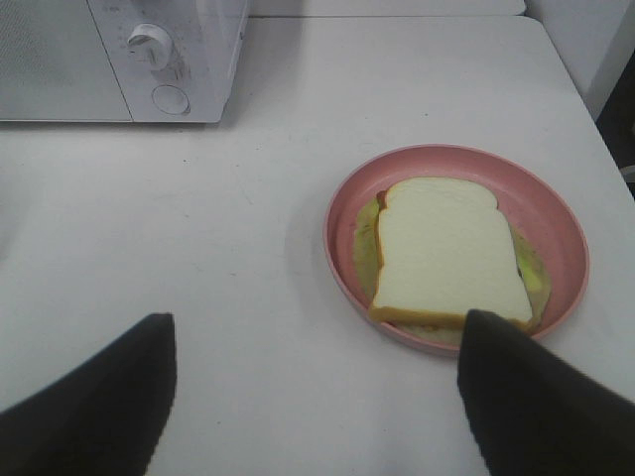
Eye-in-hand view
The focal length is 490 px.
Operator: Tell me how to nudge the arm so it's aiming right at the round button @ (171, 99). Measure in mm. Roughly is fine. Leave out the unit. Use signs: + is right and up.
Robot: -138, 6
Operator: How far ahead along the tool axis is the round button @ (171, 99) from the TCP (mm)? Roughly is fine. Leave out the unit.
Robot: 411
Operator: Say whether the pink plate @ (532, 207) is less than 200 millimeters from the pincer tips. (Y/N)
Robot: N.
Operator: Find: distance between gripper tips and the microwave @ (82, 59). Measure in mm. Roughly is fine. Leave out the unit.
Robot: 448
